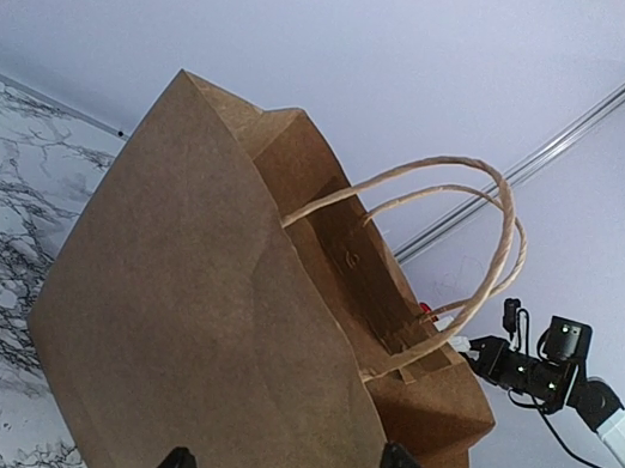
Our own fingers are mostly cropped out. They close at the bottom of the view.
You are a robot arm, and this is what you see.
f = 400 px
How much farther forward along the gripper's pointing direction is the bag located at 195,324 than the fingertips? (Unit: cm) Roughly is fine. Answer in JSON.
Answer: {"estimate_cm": 10}
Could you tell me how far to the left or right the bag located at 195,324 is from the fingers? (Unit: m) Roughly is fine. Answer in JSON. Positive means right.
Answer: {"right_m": -0.04}
